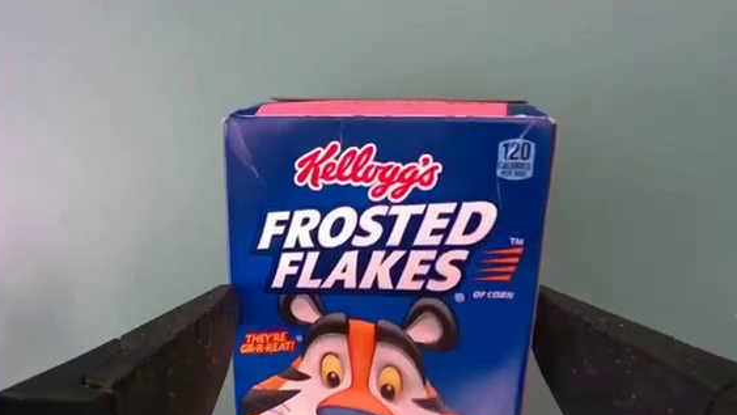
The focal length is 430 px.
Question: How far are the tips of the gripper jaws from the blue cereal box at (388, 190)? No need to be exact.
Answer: 3 centimetres.

